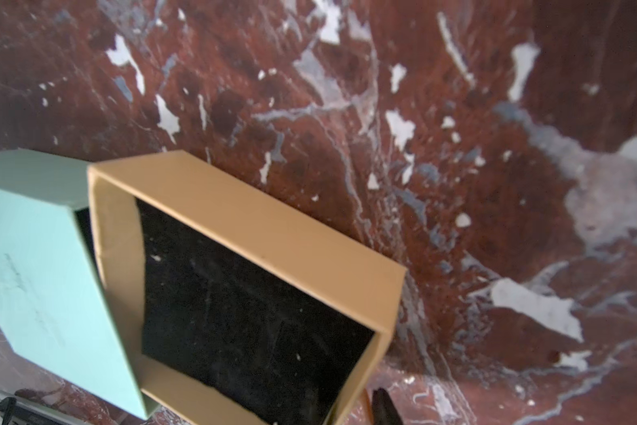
Say how far the tool tip is from the marble. Answer in a sentence.
The gap is 0.088 m.
Say how far the tool tip is from the box seen at <339, 271>. Answer in a sentence.
The gap is 0.049 m.
